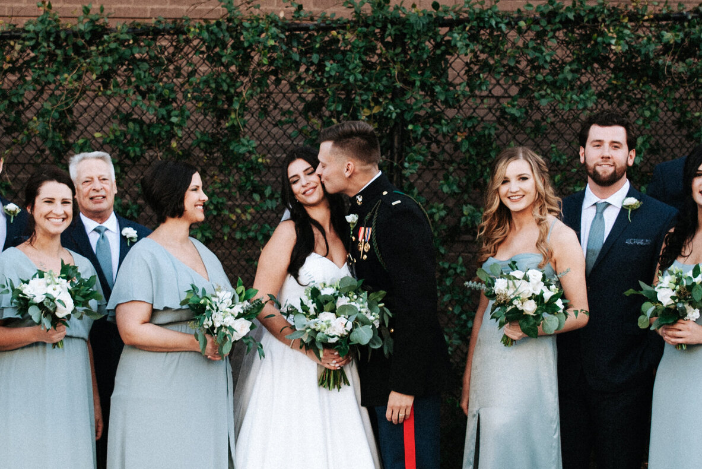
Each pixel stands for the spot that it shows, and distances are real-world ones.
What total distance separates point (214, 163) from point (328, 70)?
0.98 meters

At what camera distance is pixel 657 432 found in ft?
17.1

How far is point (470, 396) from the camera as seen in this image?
17.8ft

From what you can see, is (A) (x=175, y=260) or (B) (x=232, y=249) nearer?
(A) (x=175, y=260)

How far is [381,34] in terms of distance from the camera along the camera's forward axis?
7.00 m

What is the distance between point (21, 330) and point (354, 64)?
2.95 m

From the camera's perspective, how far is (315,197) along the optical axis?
209 inches

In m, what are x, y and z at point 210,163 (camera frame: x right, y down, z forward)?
(-0.93, -0.47, 7.15)

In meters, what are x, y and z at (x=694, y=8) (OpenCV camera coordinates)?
(2.48, -1.63, 7.95)

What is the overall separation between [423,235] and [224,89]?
2243 millimetres

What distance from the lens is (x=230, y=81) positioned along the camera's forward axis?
6.91 meters

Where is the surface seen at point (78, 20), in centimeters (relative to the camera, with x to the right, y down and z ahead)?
(-175, -137, 695)

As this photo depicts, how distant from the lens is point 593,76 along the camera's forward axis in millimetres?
7357

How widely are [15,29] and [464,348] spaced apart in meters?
3.63

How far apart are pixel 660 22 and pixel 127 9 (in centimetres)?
423

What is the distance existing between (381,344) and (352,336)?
0.81ft

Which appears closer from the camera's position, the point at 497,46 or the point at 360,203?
the point at 360,203

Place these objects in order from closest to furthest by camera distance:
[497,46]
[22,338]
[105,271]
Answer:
[22,338], [105,271], [497,46]

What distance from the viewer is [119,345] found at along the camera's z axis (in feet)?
18.8

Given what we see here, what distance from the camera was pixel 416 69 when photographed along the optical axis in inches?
277

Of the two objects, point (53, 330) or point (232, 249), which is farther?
point (232, 249)

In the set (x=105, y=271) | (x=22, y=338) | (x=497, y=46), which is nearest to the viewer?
(x=22, y=338)

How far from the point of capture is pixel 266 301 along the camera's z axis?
17.0 ft
